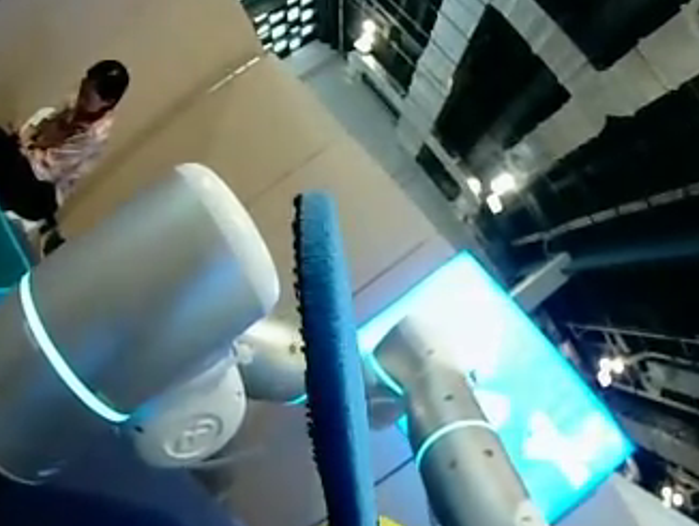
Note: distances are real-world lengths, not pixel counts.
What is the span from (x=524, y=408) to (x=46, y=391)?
1.567 m

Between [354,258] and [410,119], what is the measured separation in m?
5.581

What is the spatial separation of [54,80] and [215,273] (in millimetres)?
2466

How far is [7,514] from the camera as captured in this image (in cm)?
40.8

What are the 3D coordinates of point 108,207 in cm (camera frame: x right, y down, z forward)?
(-147.9, -39.8, 252.0)

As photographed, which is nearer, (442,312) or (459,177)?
(442,312)

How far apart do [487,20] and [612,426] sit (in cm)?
455.9

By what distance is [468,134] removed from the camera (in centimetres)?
635.9

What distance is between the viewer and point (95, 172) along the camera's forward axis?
254.3 cm

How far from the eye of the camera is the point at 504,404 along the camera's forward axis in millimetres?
1493

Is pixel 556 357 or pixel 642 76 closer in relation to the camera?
pixel 556 357

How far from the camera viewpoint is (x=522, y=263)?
23.407 ft

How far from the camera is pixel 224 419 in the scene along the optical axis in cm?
30.1

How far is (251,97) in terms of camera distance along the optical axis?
8.517 ft

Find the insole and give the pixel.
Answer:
(333, 378)

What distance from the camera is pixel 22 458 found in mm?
169

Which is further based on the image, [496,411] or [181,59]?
[181,59]

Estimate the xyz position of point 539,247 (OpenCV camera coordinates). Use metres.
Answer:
(2.904, -0.308, 6.593)
